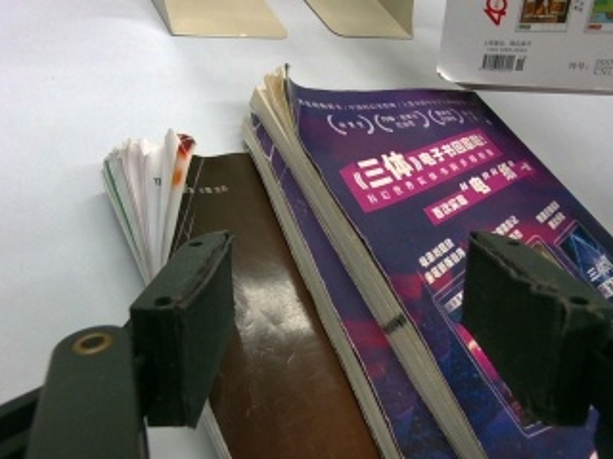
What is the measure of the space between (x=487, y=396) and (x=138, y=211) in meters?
0.14

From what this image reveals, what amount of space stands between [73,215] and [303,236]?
0.292 ft

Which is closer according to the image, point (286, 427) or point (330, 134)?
point (286, 427)

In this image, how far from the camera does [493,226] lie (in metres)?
0.21

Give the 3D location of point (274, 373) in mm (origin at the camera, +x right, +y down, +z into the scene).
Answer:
(-11, 50, 145)

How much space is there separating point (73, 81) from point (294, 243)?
0.443ft

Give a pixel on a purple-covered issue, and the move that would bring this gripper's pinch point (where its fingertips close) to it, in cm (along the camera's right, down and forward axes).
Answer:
(445, 205), offset (5.6, -1.9, 9.1)

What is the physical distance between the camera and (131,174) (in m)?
0.15

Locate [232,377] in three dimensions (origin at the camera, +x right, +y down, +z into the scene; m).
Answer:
(-0.024, 0.049, 0.139)

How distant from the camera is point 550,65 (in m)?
0.26

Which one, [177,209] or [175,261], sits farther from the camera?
[177,209]

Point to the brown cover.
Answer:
(269, 316)

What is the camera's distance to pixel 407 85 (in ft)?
1.01

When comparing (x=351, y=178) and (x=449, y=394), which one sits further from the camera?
(x=351, y=178)

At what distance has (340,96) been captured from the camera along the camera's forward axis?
0.23 m

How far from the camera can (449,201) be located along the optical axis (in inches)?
8.15

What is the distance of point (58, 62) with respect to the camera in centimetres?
20.7

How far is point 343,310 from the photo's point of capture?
15.7cm

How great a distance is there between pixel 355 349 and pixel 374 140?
0.373 ft
